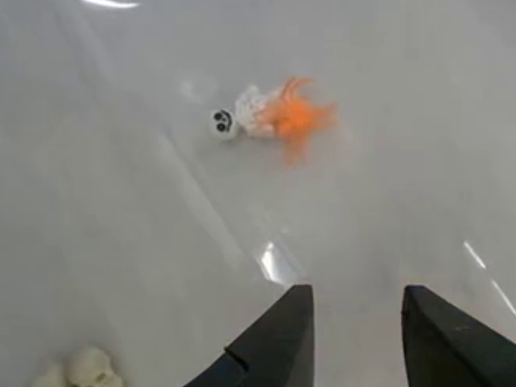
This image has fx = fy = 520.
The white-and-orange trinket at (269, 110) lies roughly 117 mm from the fingertips.
